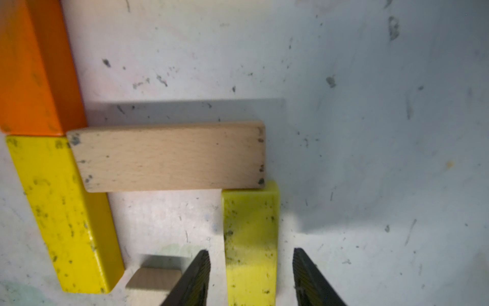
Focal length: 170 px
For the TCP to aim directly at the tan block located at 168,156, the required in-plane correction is 0.04 meters left and 0.05 meters up.
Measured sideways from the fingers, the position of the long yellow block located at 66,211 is 0.09 meters left.
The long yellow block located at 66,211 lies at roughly 0.09 meters from the camera.
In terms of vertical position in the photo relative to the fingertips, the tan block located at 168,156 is further up.
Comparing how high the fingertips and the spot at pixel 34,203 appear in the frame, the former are lower.
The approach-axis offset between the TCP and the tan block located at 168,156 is 0.01 meters.
